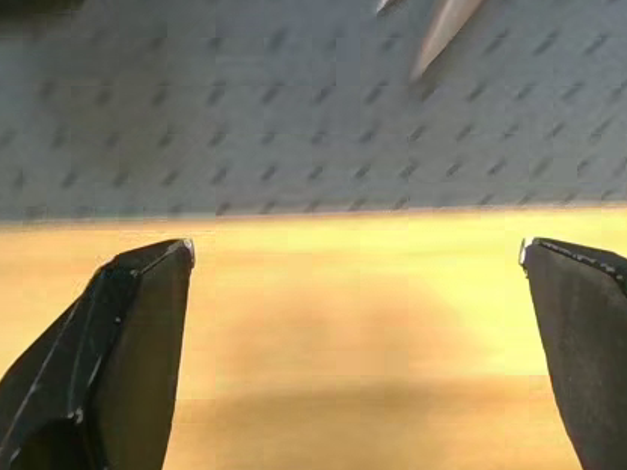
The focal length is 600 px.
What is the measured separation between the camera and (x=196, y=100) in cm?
27.2

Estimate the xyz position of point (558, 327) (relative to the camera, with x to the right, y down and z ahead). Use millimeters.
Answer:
(39, 15, 95)

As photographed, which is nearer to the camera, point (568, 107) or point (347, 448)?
point (347, 448)

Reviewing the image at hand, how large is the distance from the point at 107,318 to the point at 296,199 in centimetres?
25.0

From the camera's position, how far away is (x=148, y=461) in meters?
0.078

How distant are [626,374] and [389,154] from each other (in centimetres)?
23.5

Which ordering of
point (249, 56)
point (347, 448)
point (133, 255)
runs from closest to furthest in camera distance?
1. point (133, 255)
2. point (347, 448)
3. point (249, 56)

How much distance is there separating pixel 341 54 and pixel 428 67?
1.61 inches

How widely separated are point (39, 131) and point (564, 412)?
264 millimetres

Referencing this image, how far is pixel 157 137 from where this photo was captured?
28.6cm

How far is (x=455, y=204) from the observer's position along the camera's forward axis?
0.333 m

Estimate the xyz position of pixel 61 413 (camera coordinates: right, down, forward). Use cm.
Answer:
(-2.6, 1.8, 6.2)

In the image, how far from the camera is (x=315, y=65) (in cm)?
26.2

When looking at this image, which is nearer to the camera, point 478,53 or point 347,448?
point 347,448

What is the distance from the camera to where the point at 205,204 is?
12.50 inches

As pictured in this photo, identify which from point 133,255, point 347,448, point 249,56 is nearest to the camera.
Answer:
point 133,255

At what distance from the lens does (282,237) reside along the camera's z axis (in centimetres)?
28.4

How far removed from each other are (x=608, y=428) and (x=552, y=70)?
0.763ft

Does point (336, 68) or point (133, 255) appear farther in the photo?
point (336, 68)

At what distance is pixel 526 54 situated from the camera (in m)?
0.267

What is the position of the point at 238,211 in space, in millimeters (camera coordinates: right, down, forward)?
(-40, -13, 322)

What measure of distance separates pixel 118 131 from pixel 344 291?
13.2 centimetres

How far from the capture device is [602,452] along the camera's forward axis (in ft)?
0.265
